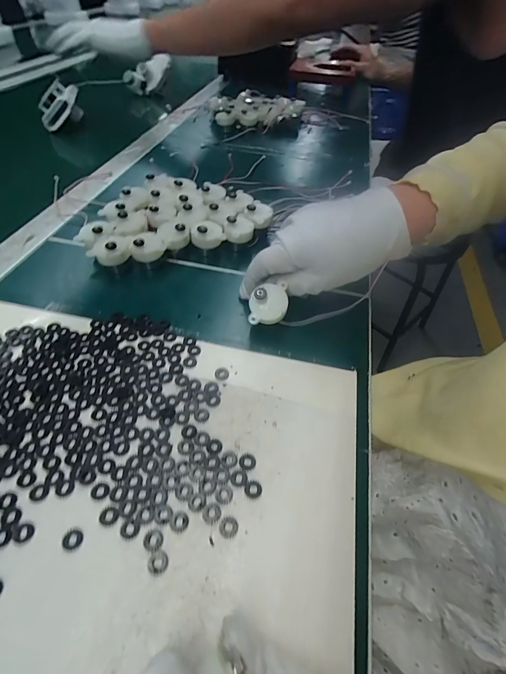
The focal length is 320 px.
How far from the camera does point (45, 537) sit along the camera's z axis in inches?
6.98

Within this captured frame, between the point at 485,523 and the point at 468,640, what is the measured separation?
80mm

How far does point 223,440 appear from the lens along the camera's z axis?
21.5 centimetres

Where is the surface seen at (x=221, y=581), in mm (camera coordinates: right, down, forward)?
(-16, 128, 168)

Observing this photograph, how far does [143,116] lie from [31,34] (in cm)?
101.3

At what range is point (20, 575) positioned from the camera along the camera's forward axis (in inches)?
6.59

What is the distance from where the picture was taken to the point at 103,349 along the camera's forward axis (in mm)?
260

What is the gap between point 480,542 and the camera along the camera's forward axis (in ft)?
0.657

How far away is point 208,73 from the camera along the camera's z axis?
0.799 metres

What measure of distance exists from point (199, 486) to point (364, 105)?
3.451ft

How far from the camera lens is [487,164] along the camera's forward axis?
27.4cm

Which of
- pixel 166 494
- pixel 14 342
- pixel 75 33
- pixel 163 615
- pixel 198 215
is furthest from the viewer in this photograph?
pixel 75 33

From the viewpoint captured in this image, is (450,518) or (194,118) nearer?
(450,518)

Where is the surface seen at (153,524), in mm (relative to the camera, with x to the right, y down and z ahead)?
(-57, 107, 183)

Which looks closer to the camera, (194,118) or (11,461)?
(11,461)

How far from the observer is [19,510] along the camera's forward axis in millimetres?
186

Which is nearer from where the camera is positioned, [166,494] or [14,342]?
[166,494]

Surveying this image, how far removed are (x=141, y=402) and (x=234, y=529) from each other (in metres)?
0.106

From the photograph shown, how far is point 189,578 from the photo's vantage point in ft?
0.554

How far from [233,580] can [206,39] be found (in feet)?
2.382

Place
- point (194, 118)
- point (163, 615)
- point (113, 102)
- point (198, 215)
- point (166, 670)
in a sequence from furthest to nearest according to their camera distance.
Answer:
point (113, 102) → point (194, 118) → point (198, 215) → point (163, 615) → point (166, 670)

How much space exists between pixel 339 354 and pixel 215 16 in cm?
58.2

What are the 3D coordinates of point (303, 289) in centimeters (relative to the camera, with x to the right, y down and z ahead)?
(4.3, -4.1, 27.7)
